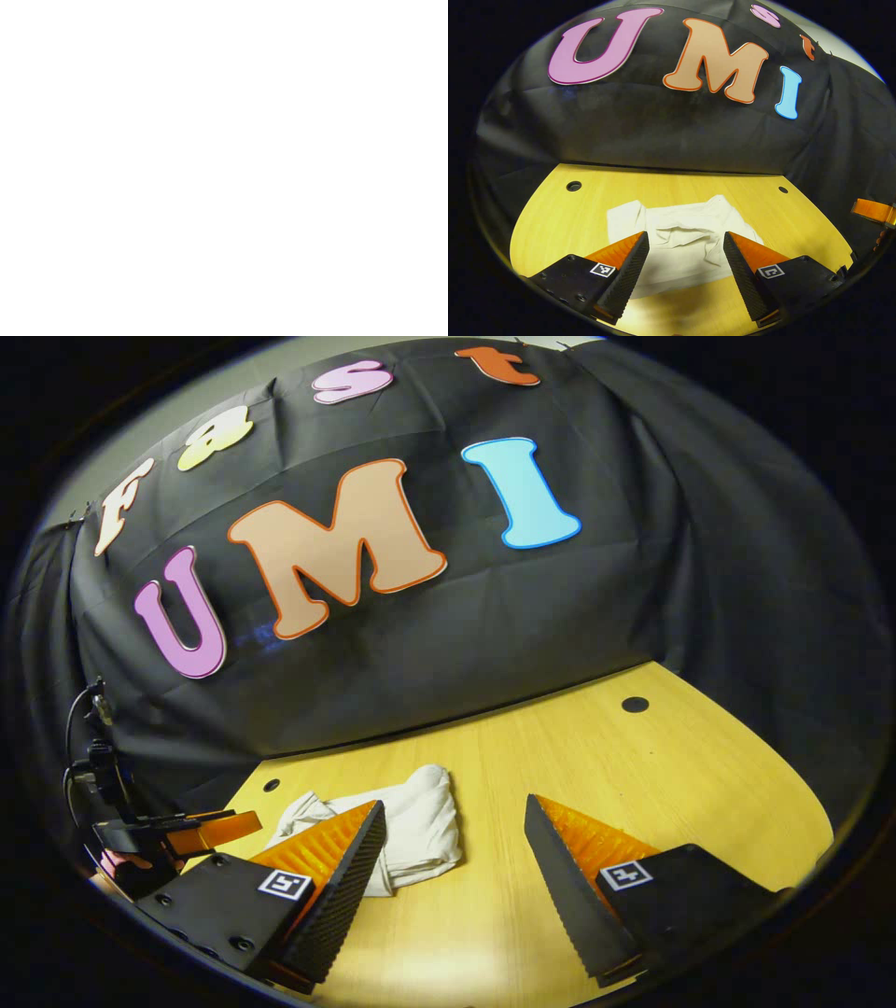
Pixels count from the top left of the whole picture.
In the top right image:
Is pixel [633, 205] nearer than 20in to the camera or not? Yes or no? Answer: yes
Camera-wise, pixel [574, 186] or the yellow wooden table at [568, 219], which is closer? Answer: The yellow wooden table at [568, 219] is the nearer one.
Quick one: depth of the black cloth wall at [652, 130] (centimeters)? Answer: That's 42.1cm.
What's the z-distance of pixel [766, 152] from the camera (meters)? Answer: Somewhere near 0.550m.
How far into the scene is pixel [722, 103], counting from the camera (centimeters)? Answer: Pixel [722, 103] sits about 39.1cm away.
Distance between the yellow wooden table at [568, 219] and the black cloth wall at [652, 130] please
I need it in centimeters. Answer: Straight line: 35.5cm.
